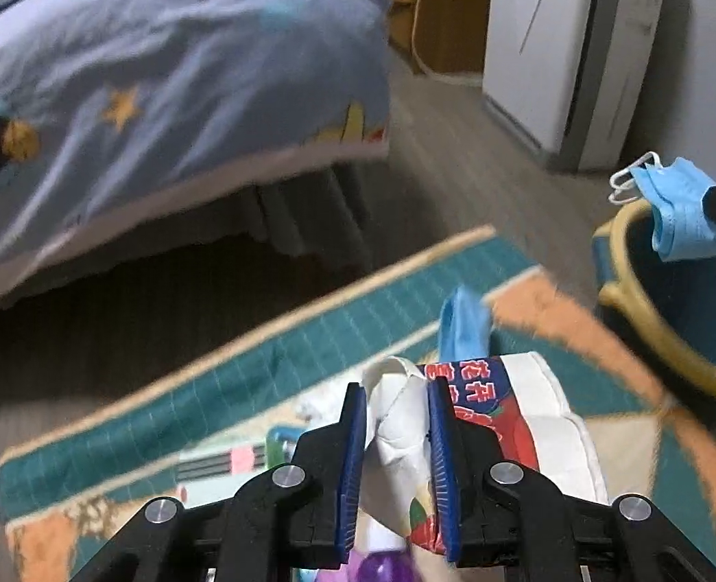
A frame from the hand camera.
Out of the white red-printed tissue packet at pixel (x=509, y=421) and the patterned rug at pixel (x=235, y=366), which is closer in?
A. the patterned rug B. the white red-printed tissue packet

B

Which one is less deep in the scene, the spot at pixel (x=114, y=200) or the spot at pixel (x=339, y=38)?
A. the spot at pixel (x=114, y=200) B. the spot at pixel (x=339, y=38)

B

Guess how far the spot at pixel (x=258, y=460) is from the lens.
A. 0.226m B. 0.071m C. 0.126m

A

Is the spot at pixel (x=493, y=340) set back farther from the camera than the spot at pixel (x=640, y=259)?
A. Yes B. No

B

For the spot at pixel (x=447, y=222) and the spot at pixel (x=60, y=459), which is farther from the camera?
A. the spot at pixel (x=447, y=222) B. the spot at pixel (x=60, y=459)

A

